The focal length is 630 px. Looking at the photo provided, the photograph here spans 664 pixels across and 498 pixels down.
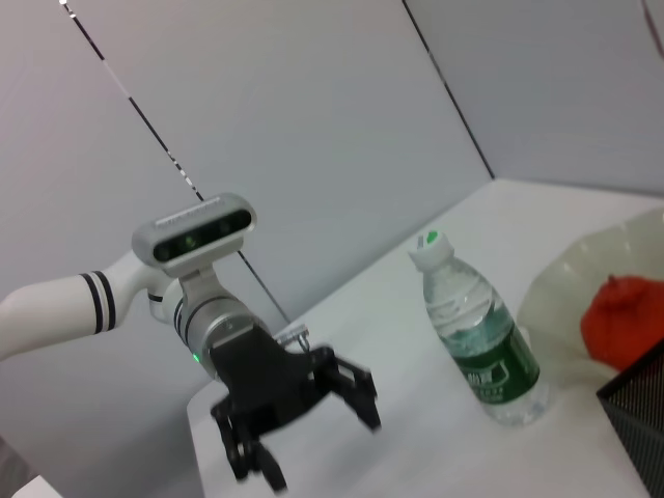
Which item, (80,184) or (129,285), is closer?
(129,285)

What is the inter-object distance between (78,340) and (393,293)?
0.45 metres

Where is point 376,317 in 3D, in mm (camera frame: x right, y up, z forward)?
(49, -89, 822)

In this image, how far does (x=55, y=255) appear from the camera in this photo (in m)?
0.87

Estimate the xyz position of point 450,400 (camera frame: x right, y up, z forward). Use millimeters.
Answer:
(106, -143, 599)

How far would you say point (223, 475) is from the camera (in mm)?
698

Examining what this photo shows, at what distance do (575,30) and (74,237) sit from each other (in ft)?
2.24

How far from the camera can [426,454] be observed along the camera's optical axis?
553 millimetres

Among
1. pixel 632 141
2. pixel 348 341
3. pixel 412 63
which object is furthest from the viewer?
pixel 412 63

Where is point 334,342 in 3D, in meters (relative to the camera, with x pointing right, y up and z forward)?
(-0.006, -0.122, 0.824)

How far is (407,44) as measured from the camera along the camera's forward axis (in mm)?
943

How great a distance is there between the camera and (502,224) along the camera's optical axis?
86.1 cm

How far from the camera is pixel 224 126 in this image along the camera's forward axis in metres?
0.90

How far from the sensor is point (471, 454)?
0.53 metres

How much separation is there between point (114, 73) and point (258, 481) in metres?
0.56

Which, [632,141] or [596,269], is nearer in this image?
[596,269]

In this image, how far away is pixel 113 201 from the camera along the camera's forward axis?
0.88 metres

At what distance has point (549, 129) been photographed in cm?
81.6

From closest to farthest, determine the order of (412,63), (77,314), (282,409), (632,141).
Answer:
(282,409)
(77,314)
(632,141)
(412,63)

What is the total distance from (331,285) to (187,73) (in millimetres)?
381

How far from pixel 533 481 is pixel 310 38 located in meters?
0.67

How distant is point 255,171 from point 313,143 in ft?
0.32

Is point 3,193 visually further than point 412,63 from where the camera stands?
No
